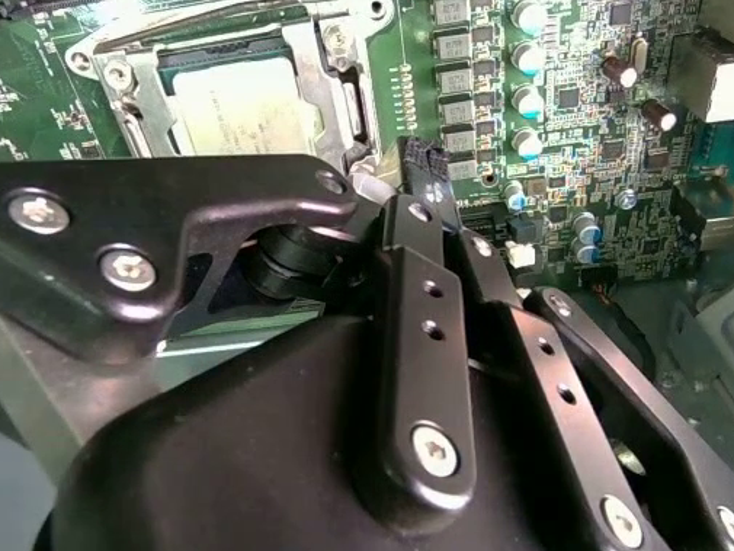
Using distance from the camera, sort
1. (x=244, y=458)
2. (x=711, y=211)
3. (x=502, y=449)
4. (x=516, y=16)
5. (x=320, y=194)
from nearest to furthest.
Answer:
(x=244, y=458), (x=502, y=449), (x=320, y=194), (x=516, y=16), (x=711, y=211)

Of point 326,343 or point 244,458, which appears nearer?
point 244,458

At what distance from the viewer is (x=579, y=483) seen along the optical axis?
0.076 metres

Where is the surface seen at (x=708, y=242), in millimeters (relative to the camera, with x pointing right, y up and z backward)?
(116, 11, -194)

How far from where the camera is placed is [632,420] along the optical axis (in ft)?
0.354

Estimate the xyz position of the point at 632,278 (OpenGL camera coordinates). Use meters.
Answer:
(0.109, -0.001, -0.235)

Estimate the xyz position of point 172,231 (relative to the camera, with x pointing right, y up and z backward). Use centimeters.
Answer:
(-2.9, 0.6, -8.6)

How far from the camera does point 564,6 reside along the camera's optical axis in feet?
0.569

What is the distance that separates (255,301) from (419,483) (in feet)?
0.234

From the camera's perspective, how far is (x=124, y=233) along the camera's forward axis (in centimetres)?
8.0

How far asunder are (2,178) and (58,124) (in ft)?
0.445

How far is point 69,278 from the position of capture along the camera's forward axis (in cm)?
7.0

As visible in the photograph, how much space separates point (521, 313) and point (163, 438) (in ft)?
0.237

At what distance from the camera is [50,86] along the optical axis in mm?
187

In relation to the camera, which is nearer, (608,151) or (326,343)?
(326,343)

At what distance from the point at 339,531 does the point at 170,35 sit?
0.528ft

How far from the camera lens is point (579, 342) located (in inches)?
4.67

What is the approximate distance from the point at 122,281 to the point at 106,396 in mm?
15

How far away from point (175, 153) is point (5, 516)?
0.138 metres

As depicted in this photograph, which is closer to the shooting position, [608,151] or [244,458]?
[244,458]

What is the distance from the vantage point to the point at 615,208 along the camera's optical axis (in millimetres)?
215

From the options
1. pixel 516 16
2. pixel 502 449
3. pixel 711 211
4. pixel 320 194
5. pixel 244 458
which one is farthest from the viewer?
pixel 711 211

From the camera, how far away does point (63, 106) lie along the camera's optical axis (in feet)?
0.625
